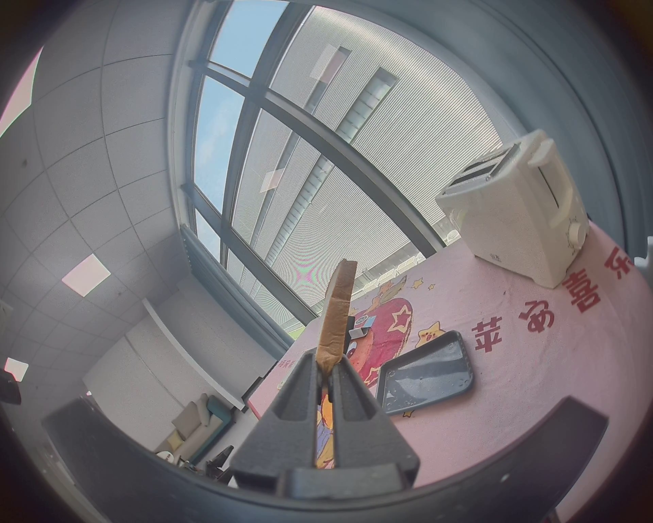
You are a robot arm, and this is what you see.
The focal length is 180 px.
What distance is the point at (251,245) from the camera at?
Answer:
175.6 cm
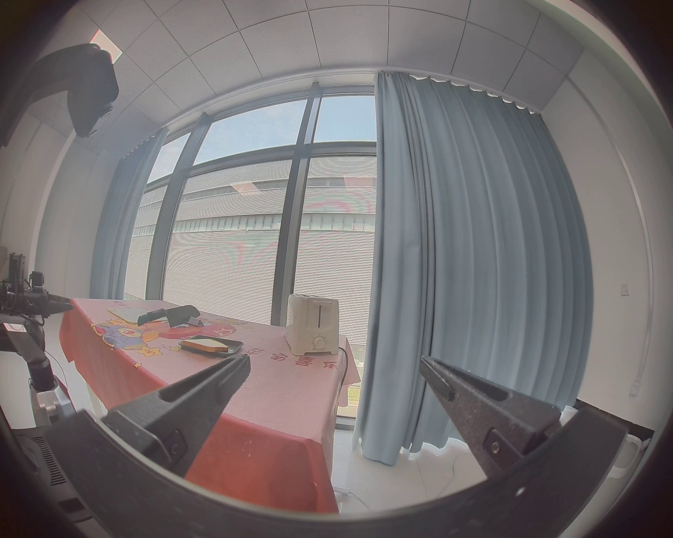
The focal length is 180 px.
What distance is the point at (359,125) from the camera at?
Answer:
123.7 cm
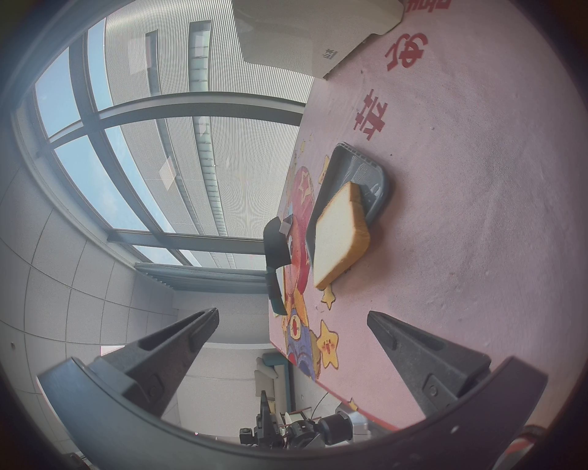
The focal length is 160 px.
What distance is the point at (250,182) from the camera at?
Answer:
103.4 cm
